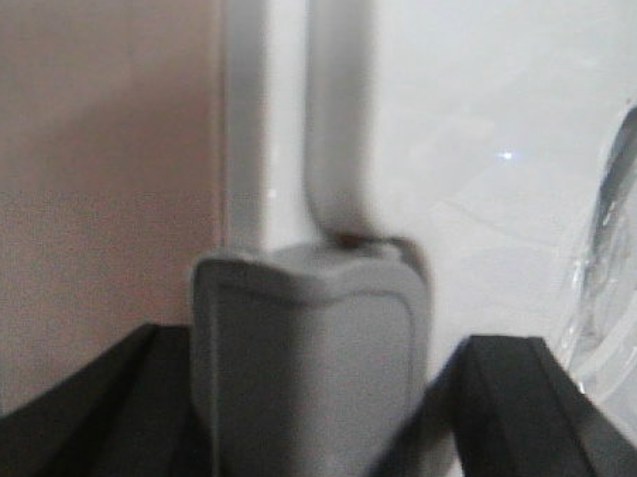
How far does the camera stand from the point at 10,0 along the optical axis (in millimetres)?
101

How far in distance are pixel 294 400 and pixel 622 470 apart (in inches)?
1.50

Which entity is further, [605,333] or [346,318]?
[605,333]

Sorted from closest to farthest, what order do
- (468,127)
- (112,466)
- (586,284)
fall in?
(112,466) < (468,127) < (586,284)

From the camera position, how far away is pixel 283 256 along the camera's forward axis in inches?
3.43

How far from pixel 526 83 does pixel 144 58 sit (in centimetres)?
6.4

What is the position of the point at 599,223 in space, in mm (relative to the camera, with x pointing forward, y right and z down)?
(180, 73, -4)

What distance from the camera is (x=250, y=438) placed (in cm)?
9.2

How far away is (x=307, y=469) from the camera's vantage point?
93mm

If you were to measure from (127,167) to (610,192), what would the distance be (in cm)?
13.0

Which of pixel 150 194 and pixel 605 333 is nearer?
pixel 150 194

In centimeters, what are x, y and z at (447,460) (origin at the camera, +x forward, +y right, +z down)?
(11.8, 2.2, 3.8)

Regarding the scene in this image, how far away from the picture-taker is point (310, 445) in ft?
0.300

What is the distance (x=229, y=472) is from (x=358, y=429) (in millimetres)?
18

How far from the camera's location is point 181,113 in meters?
0.088

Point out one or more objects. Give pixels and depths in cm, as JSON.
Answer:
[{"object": "grey latch", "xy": [305, 385], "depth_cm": 8.7}, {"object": "white bin", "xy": [489, 131], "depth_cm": 11.5}]

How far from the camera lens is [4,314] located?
13.4 centimetres

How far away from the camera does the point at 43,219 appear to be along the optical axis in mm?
114
